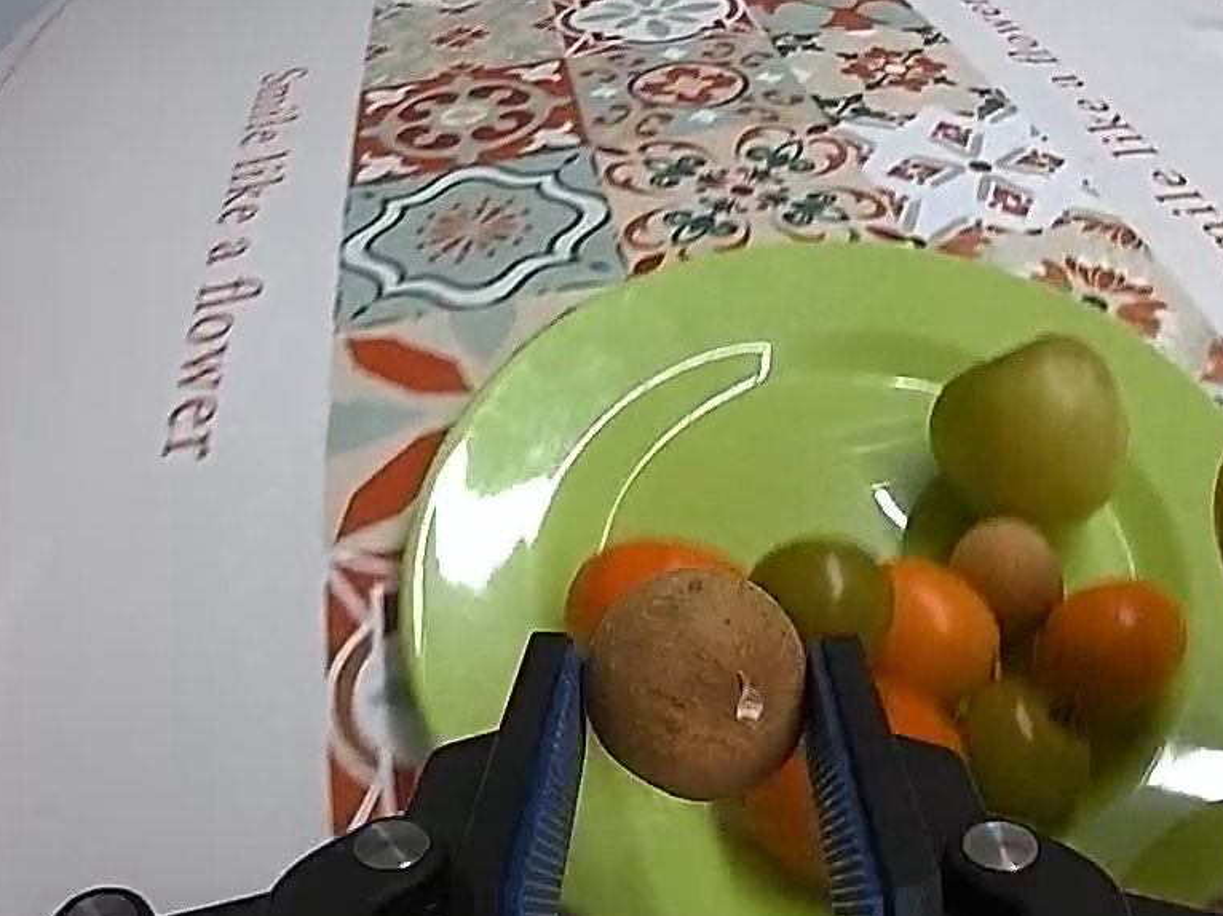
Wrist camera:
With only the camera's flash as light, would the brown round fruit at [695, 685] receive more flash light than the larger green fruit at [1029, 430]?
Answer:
yes
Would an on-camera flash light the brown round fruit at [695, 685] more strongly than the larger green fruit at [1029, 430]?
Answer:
yes
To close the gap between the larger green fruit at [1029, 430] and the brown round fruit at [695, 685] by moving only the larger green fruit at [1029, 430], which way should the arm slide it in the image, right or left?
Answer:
left
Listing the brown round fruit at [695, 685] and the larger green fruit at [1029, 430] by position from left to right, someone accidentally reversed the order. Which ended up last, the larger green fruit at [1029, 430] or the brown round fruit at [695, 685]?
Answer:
the brown round fruit
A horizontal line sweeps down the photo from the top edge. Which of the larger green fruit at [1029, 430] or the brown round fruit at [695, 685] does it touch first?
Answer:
the larger green fruit
